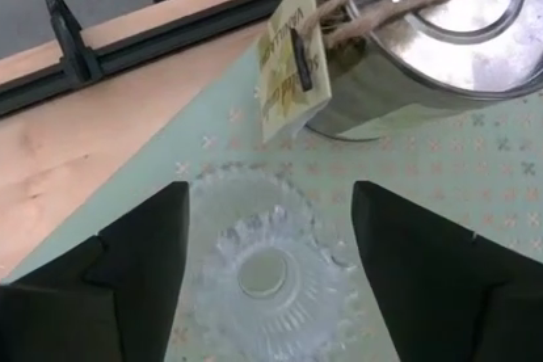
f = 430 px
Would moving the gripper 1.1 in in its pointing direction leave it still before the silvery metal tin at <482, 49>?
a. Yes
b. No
b
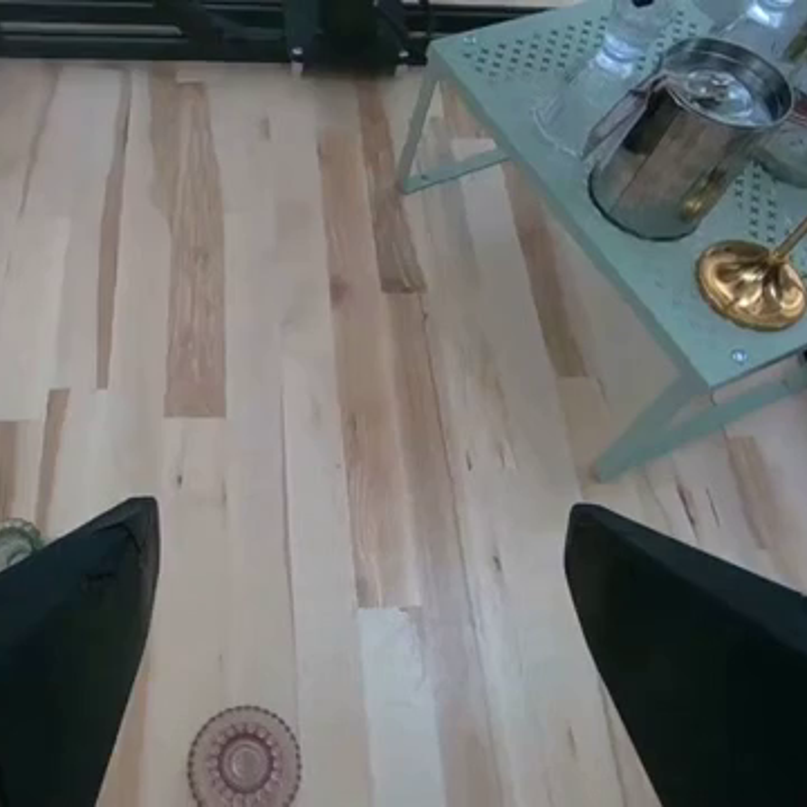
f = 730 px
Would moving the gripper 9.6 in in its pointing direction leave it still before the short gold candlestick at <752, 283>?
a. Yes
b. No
a
